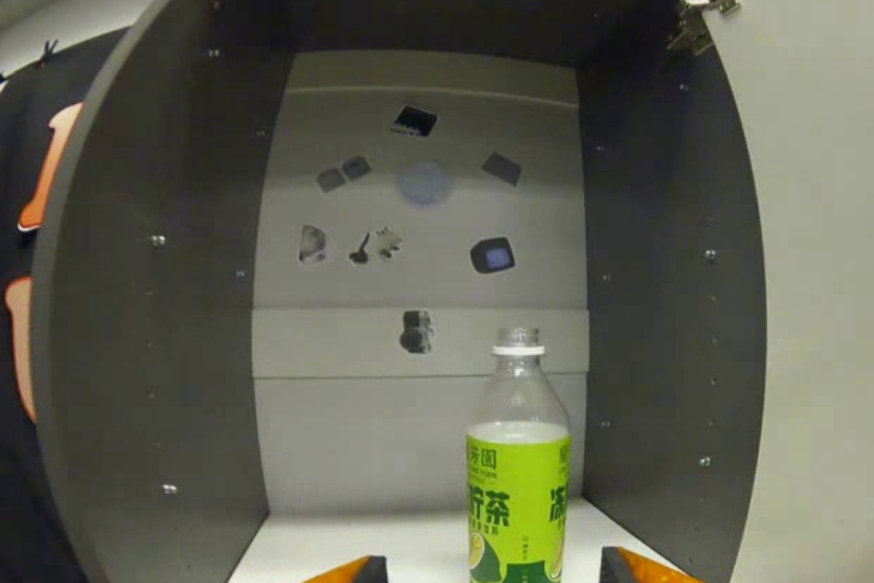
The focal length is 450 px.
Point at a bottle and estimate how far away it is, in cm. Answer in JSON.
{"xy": [517, 437], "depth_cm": 24.4}
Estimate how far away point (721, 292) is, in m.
0.274
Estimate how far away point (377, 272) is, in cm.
44.2
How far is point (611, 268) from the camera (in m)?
0.431
